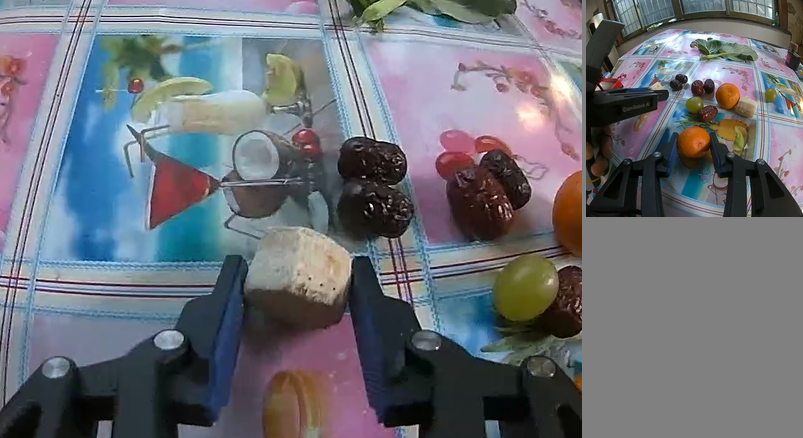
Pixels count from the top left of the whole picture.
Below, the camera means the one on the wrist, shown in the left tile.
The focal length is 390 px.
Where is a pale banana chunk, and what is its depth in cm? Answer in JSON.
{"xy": [298, 277], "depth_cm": 10.1}
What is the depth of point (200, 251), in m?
0.132
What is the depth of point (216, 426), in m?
0.098
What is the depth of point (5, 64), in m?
0.161
